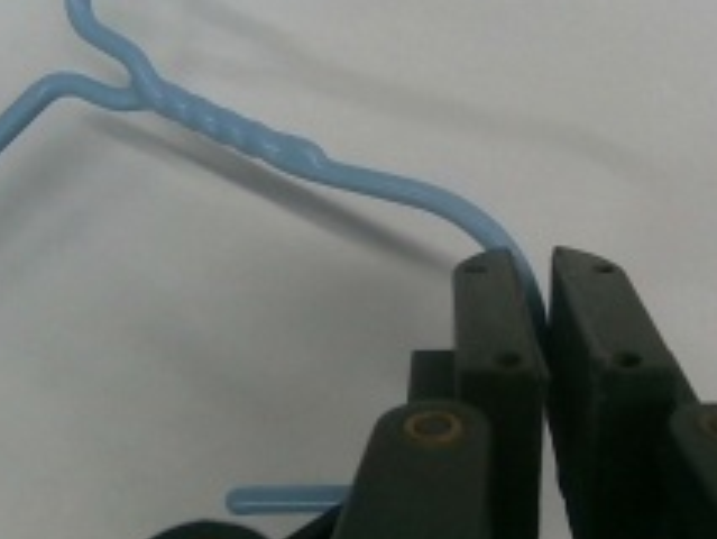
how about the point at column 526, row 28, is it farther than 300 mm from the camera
No.

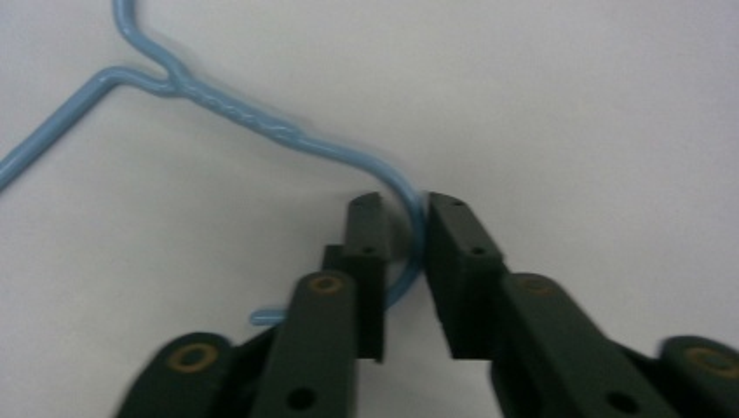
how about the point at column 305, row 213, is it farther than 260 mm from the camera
No.

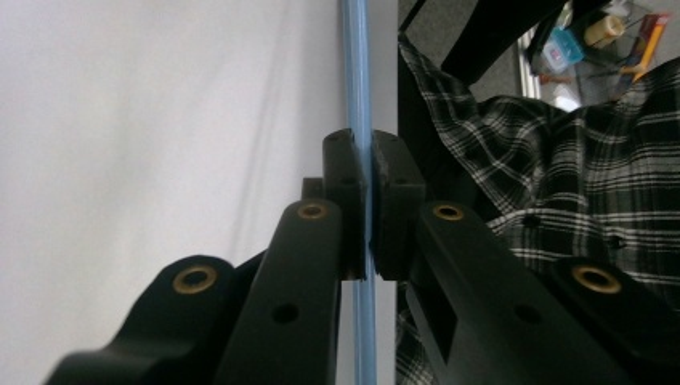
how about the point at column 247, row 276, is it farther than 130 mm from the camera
No.

